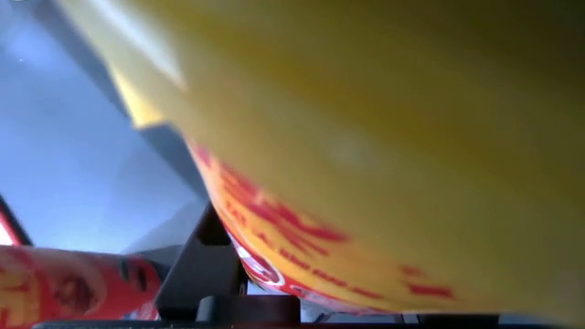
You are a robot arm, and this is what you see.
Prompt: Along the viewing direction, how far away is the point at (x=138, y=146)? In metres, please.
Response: 0.291 m

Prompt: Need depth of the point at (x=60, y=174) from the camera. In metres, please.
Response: 0.284 m

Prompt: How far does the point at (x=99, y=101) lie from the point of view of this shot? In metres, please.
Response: 0.315 m

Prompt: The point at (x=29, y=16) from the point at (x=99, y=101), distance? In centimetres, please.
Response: 18.2 cm

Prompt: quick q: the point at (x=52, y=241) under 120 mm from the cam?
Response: no

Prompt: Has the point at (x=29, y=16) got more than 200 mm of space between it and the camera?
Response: yes

